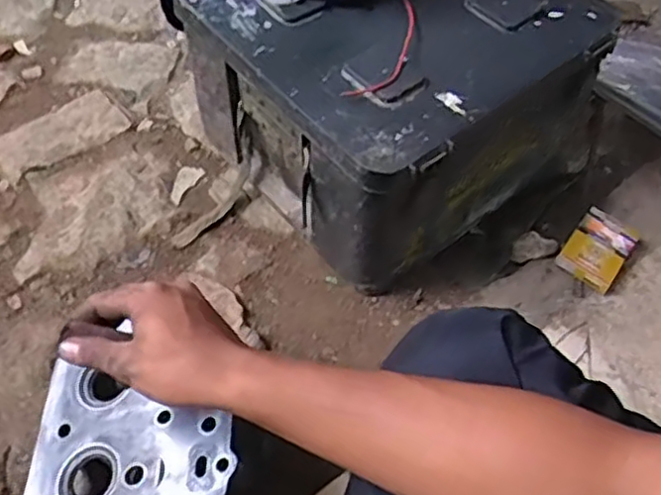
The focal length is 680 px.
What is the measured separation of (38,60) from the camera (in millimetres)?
1029

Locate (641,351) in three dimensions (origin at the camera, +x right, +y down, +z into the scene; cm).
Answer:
(35.2, 11.8, 76.0)

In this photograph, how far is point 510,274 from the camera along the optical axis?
808mm

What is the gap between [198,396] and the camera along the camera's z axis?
45.0cm

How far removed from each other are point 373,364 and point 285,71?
322 mm

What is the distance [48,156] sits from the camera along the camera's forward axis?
89.6 cm

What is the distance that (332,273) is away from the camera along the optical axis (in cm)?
81.9

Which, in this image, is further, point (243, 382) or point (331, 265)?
point (331, 265)

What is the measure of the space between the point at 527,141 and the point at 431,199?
0.557 feet

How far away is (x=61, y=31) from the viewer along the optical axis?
3.524 feet

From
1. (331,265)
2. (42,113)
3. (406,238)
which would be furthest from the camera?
(42,113)

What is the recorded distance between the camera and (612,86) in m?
0.963

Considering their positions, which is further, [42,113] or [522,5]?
[42,113]

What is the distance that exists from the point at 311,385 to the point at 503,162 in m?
0.443

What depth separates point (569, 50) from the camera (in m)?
0.707

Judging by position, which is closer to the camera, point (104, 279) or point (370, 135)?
point (370, 135)

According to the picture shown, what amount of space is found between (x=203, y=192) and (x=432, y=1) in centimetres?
37.2

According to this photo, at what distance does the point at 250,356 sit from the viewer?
45.6 centimetres

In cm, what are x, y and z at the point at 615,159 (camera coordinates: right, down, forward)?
(40.0, -12.3, 94.2)

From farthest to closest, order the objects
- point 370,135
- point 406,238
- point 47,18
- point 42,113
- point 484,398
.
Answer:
point 47,18 > point 42,113 > point 406,238 > point 370,135 > point 484,398

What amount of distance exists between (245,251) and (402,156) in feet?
0.924

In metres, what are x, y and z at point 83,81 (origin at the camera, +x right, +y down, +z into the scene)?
(-0.354, -0.238, 0.996)

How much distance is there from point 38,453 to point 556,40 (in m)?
0.629
